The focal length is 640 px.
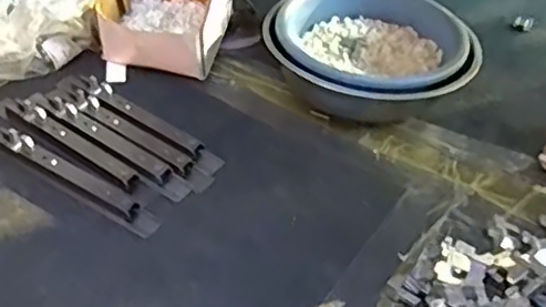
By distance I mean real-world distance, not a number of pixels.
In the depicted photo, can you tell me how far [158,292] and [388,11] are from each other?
0.454 metres

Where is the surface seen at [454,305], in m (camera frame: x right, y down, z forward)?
(0.133, 0.112, 0.503)

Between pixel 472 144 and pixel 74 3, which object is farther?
pixel 472 144

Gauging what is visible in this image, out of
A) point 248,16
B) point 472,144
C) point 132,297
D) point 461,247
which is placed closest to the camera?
point 132,297

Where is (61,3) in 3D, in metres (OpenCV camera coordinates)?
(-0.205, -0.145, 0.600)

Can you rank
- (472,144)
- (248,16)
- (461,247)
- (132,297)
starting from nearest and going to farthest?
(132,297)
(461,247)
(472,144)
(248,16)

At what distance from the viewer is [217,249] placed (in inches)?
21.34

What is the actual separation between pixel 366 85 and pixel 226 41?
0.219 m

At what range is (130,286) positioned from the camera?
1.644ft

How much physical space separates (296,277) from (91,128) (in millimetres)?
254

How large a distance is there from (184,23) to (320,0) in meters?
0.164

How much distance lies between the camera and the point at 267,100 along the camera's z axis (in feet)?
2.364

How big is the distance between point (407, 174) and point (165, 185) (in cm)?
23.6

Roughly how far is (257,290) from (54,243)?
175 millimetres

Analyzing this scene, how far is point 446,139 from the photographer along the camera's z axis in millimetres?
700

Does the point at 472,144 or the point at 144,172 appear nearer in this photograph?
the point at 144,172

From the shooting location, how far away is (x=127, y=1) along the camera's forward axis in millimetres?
784

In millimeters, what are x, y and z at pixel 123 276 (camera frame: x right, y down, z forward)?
(-120, 99, 509)

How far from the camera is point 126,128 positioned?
63.4 centimetres

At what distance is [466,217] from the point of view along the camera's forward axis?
60.9cm

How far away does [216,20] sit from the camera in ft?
2.376

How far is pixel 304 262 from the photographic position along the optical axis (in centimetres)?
54.7
